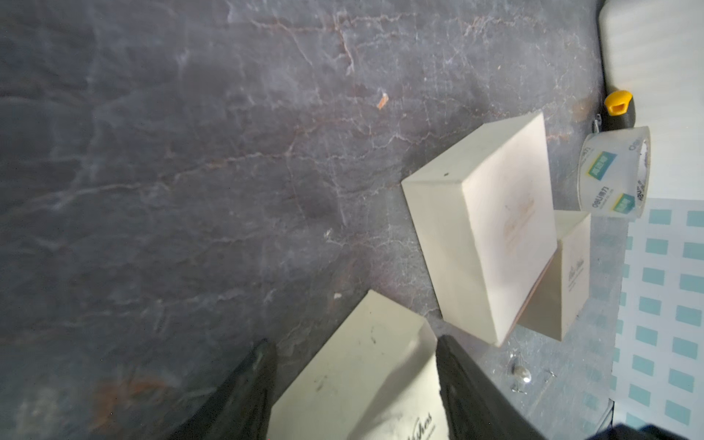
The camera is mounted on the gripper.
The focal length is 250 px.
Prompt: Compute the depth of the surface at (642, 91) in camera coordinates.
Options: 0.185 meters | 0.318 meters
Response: 0.318 meters

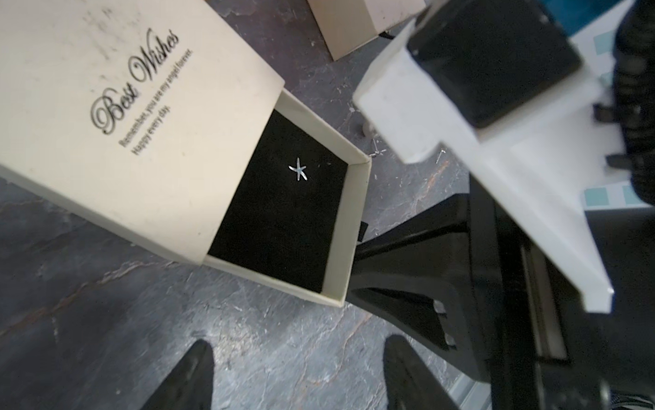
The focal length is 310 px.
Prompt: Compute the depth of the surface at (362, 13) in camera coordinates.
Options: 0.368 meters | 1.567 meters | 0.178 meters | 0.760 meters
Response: 0.178 meters

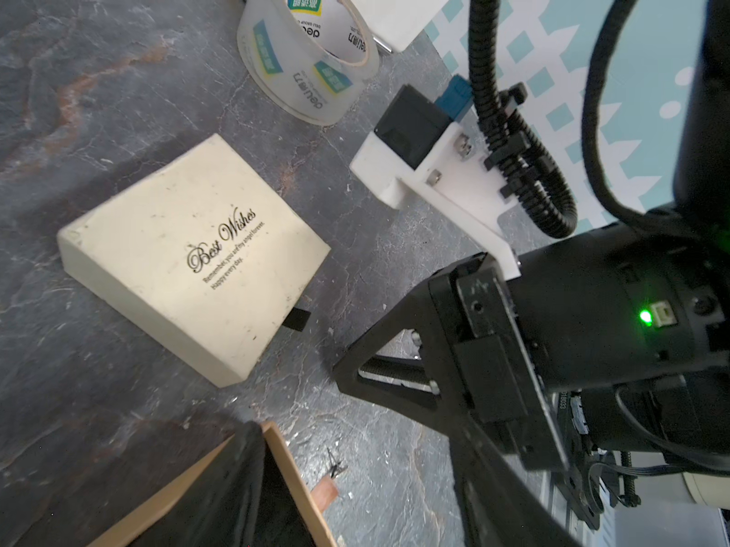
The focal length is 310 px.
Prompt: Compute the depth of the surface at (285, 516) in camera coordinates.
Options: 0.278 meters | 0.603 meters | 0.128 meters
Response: 0.128 meters

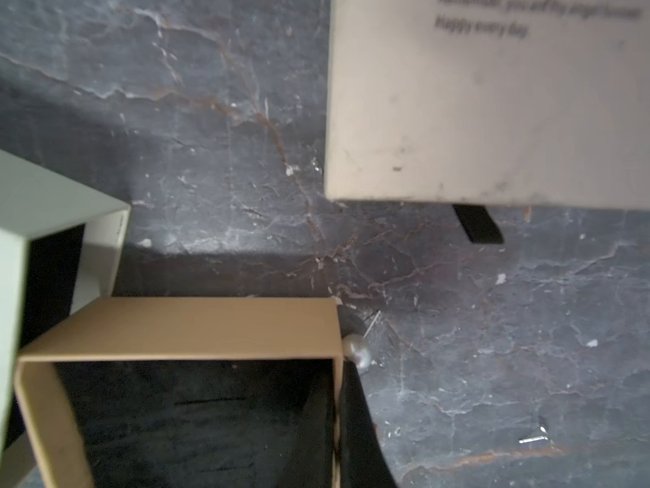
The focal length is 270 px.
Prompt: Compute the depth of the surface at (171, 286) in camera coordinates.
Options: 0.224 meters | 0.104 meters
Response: 0.104 meters

